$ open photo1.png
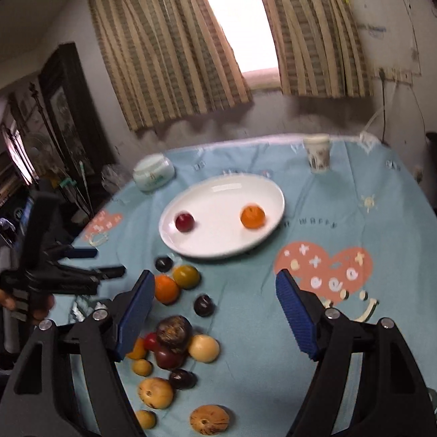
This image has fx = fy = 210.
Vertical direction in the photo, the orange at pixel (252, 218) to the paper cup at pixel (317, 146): up.
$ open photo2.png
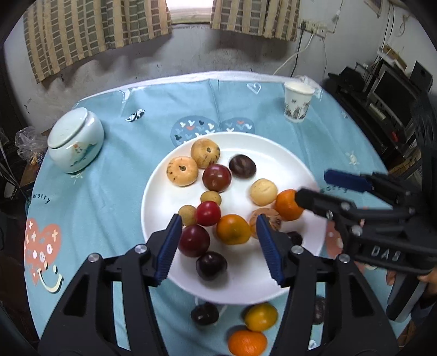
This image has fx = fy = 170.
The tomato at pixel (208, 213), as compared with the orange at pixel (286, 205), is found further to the left in the image.
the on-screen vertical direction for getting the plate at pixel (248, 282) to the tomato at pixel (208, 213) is up
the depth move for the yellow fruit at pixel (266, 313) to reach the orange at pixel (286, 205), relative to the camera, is farther
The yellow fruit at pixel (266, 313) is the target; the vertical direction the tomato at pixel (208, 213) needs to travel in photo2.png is down.
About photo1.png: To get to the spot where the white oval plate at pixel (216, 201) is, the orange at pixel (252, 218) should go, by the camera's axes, 6.2 cm to the left, 3.9 cm up and 12.1 cm forward.
